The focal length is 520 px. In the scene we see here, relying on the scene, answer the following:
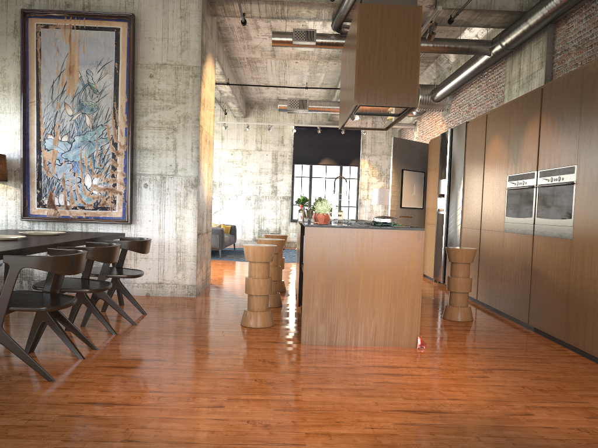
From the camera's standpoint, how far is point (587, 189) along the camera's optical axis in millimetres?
5278

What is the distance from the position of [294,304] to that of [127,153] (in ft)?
11.1

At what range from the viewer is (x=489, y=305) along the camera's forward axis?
774 centimetres

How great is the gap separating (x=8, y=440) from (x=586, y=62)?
25.3 ft

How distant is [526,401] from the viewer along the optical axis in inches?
157

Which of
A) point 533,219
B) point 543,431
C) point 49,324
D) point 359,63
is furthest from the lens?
point 533,219

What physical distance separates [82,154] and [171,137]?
135 centimetres

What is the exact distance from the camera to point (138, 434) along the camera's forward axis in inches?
125

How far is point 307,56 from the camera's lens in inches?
512

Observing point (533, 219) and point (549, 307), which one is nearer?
point (549, 307)

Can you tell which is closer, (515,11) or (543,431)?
(543,431)

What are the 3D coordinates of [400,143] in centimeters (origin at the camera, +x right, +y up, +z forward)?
(233, 223, 1190)

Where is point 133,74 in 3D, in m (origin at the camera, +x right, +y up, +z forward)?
(-2.46, 2.47, 7.69)

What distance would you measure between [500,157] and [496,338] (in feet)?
9.43

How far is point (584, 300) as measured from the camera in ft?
17.3

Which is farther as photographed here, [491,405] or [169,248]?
[169,248]

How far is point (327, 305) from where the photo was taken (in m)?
5.40

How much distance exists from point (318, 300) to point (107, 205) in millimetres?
4109

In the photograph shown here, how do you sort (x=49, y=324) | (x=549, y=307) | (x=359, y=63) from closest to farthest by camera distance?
(x=49, y=324)
(x=359, y=63)
(x=549, y=307)

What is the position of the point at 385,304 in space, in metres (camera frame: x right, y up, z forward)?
(0.90, -0.66, 5.41)

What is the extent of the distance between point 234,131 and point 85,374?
50.9 feet

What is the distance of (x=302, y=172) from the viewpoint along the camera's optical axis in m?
19.1

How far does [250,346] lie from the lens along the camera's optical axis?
528cm
